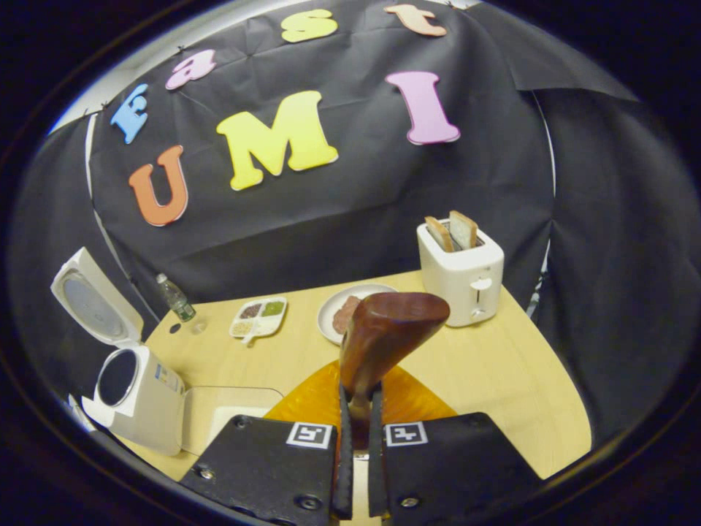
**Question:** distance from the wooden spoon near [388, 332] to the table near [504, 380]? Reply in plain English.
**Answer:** Best guess: 36.0 cm.

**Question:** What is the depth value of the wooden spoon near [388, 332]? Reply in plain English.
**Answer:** 7.4 cm, roughly.

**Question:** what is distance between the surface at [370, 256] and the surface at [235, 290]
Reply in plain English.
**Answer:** approx 54.3 cm

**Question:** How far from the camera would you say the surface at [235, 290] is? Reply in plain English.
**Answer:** Close to 84.3 cm.

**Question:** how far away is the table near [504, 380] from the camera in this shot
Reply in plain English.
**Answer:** The table near [504, 380] sits about 27.2 cm away.

